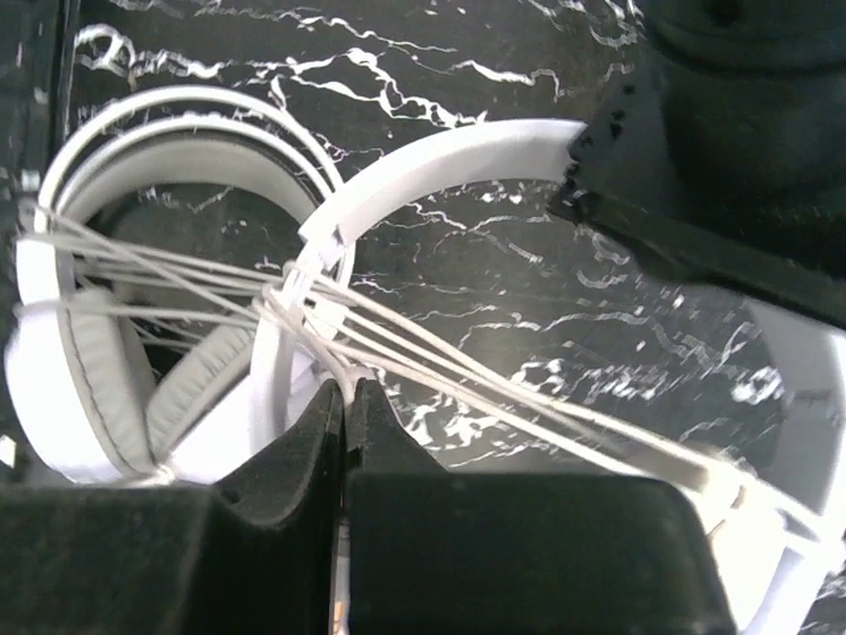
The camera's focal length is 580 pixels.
If a printed copy of the photo were rotated by 180 degrees twice, where would the padded ear cup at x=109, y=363 be, right or left? Left.
For an arm entering from the left edge of the camera's view, which of the white headphones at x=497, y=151 or the padded ear cup is first in line? The padded ear cup.
Treating the image as a 2D array with row 0 at the bottom, is the white headphones in a lower-numbered row than the padded ear cup? No.
If pixel rows were numbered from the bottom of the photo upward, which of the white headphones or the padded ear cup would sit on a lower-numbered row? The padded ear cup.
